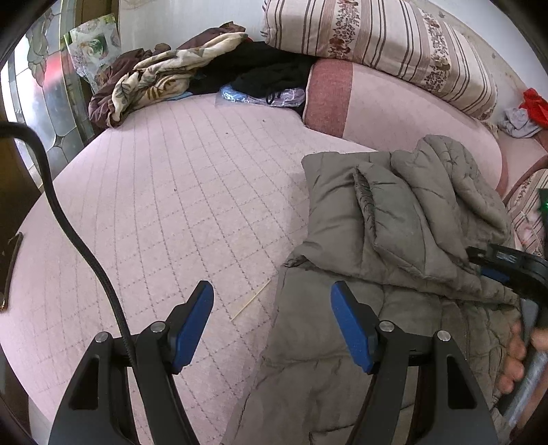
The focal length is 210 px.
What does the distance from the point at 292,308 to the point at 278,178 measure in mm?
215

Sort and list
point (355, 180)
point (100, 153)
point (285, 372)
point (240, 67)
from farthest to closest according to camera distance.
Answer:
1. point (240, 67)
2. point (100, 153)
3. point (355, 180)
4. point (285, 372)

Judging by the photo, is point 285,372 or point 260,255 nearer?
point 285,372

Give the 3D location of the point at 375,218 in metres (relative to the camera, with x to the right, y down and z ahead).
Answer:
(0.096, -0.010, 0.182)

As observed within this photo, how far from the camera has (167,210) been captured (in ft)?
0.84

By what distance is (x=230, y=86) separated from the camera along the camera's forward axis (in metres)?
0.49

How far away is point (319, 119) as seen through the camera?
0.49 metres

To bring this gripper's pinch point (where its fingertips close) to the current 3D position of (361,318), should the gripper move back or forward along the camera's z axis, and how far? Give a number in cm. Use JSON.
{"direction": "back", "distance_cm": 5.2}

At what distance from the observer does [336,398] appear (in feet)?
0.39

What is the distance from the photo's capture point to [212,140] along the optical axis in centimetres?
36.9

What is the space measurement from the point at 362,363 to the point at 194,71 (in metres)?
0.72

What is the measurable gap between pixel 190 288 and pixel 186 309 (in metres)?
0.12

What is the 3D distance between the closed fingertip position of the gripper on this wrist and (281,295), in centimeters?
5.0

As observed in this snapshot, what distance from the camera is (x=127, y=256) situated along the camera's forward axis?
0.20 meters

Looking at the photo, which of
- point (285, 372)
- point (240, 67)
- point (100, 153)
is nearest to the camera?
point (285, 372)

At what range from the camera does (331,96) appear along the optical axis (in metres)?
0.45

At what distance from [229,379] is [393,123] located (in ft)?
1.99

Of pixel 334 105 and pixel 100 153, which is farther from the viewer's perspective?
pixel 334 105

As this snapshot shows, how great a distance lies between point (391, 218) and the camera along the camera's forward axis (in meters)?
0.18

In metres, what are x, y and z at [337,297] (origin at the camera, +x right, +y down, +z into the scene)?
(0.033, 0.035, 0.102)

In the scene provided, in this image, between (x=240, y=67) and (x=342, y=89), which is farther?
(x=240, y=67)

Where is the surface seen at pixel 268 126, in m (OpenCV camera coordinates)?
(-0.011, -0.227, 0.427)

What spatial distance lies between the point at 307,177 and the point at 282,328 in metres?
0.20

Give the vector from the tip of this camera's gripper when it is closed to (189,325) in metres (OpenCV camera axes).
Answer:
(-0.035, 0.006, -0.053)

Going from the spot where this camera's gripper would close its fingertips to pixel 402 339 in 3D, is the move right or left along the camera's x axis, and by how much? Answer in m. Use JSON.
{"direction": "right", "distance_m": 0.050}

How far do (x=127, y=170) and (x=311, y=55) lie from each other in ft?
1.83

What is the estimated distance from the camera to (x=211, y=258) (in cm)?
22.2
